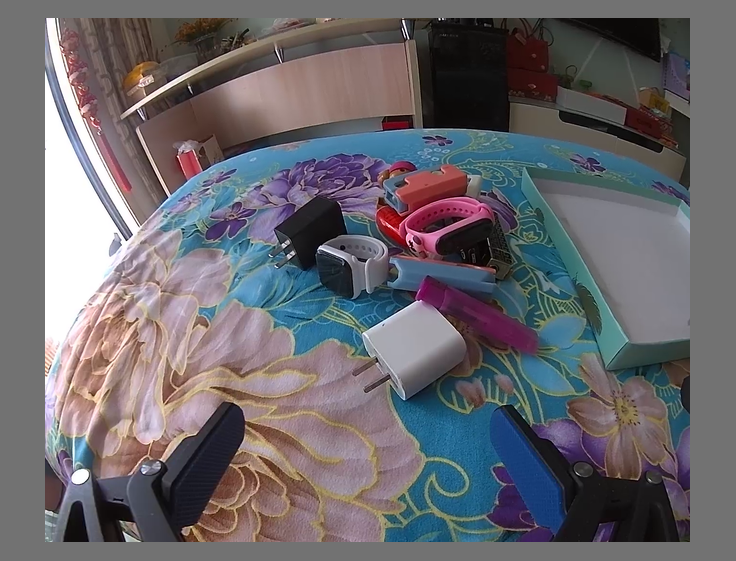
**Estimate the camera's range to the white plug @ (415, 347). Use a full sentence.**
The depth at the white plug @ (415, 347) is 14.8cm.

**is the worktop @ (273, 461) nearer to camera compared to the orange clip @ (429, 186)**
yes

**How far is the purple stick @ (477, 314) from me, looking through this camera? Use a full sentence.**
Looking through the camera, the purple stick @ (477, 314) is about 15.8cm away.

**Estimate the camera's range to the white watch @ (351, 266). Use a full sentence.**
The camera's distance to the white watch @ (351, 266) comes out to 19.0cm.

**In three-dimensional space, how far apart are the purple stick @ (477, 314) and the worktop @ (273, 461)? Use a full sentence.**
Taking depth into account, the purple stick @ (477, 314) and the worktop @ (273, 461) are 14.0cm apart.

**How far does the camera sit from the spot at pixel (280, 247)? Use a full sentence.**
The depth at the spot at pixel (280, 247) is 22.8cm.

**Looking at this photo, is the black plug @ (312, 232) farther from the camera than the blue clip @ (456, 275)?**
yes

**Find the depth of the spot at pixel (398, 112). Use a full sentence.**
The z-distance from the camera to the spot at pixel (398, 112) is 132.7cm.

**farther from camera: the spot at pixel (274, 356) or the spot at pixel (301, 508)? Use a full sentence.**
Out of the spot at pixel (274, 356) and the spot at pixel (301, 508), the one further from the camera is the spot at pixel (274, 356).

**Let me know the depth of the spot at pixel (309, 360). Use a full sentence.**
The spot at pixel (309, 360) is at a depth of 17.6cm.

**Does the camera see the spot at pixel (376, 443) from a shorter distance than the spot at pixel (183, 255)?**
yes

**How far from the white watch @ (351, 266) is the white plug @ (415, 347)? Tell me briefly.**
Straight-line distance, the white plug @ (415, 347) to the white watch @ (351, 266): 7.0cm.

